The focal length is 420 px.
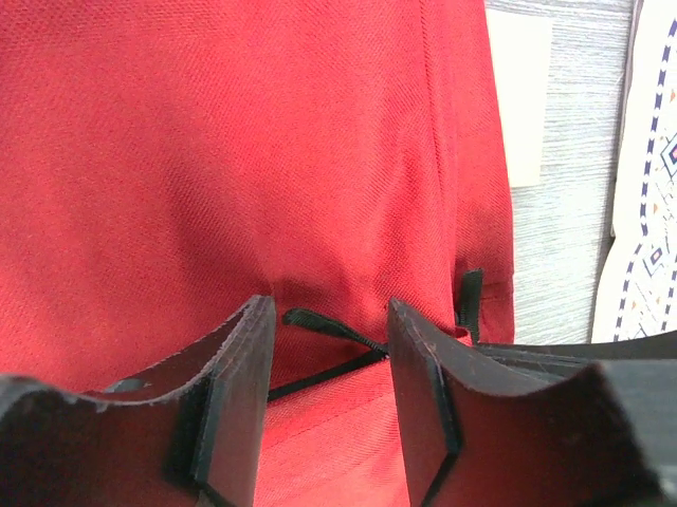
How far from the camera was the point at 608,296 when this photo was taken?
0.38 metres

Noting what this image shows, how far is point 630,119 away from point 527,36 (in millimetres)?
148

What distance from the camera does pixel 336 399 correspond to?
0.525 ft

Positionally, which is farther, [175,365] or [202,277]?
[202,277]

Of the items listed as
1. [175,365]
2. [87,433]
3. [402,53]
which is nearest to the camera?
[87,433]

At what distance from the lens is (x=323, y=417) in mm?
160

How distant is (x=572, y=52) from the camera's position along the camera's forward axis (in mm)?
300

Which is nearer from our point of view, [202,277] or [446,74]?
[202,277]

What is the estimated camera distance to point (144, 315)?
130mm

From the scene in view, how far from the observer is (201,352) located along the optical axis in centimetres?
9.1

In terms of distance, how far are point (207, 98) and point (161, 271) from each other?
5.5 cm

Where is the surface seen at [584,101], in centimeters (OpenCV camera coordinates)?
(18.8, -11.8, 31.5)

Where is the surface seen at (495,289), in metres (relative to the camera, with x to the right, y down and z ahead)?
(0.081, 0.018, 0.215)

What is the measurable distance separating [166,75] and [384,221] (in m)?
0.09

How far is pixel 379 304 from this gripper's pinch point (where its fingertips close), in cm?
2.7

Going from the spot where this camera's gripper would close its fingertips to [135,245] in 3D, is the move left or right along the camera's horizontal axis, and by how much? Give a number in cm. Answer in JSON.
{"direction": "left", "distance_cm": 5.8}

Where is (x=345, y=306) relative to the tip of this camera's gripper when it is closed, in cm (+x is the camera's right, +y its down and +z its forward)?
(0.6, 0.2, 1.4)

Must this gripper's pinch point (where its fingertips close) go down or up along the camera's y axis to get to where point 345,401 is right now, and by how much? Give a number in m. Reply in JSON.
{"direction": "down", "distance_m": 0.039}

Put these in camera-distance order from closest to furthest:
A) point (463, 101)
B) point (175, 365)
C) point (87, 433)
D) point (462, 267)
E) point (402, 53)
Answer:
point (87, 433), point (175, 365), point (402, 53), point (463, 101), point (462, 267)

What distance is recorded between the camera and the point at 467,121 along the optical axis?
0.18 meters

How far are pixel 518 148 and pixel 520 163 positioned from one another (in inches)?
0.40

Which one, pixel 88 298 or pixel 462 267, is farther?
pixel 462 267

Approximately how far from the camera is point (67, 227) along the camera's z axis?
0.378 ft

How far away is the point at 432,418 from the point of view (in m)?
0.08

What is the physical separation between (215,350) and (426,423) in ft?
0.16

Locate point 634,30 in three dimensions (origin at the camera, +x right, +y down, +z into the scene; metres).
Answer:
(0.228, -0.175, 0.319)

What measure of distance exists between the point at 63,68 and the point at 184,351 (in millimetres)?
81
